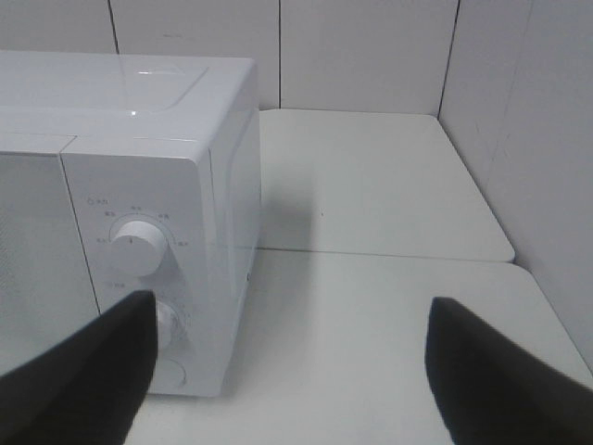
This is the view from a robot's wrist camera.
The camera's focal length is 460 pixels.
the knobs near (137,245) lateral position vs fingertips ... left 10.5 centimetres
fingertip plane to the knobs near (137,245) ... 18.9 centimetres
